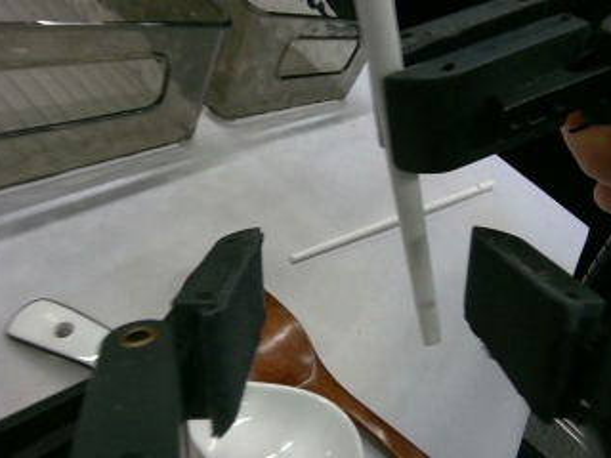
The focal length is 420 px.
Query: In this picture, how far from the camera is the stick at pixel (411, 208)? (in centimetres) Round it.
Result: 10 centimetres, roughly.
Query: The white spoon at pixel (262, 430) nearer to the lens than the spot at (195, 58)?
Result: yes
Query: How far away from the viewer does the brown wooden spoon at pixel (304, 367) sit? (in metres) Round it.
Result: Around 0.18 metres.
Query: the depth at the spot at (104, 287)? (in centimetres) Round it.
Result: That's 18 centimetres.
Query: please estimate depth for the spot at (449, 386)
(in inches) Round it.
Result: It's about 9 inches away.
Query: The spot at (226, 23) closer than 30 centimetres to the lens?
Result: yes
